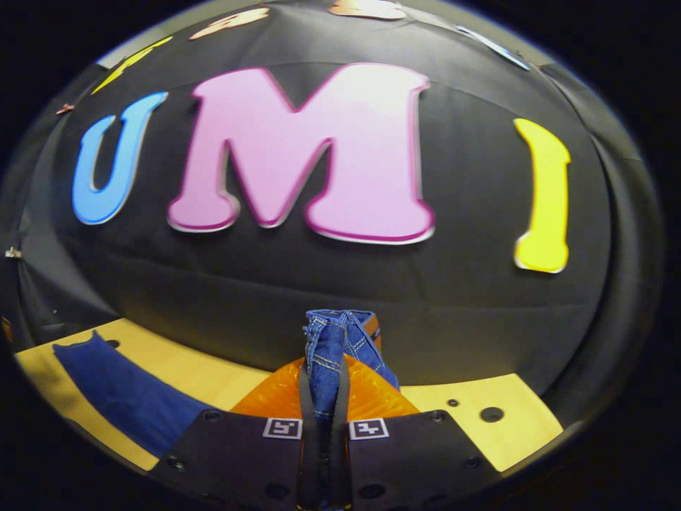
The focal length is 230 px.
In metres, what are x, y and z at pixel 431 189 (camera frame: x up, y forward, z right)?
(0.120, 0.330, 0.147)

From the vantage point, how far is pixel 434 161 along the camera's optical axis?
12.60 inches

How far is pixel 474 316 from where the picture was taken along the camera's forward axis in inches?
15.16

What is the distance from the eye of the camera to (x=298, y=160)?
0.312 meters

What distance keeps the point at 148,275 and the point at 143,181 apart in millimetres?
235

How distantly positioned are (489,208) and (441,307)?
0.224 m

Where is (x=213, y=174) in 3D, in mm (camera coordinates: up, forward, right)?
(158, 320, -211)

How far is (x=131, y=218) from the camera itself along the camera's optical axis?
13.17 inches

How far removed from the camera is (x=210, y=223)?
0.336m

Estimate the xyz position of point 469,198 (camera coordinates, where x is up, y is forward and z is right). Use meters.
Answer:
(0.112, 0.336, 0.223)

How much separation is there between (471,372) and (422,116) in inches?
24.03

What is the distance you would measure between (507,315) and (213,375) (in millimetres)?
639

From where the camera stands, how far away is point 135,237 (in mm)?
338

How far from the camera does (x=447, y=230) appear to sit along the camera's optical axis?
1.140 feet

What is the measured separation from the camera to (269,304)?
37.5 cm

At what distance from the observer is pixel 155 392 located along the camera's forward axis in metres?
0.225

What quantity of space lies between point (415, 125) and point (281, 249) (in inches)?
12.51

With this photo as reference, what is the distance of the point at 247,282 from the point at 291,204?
16.7 centimetres
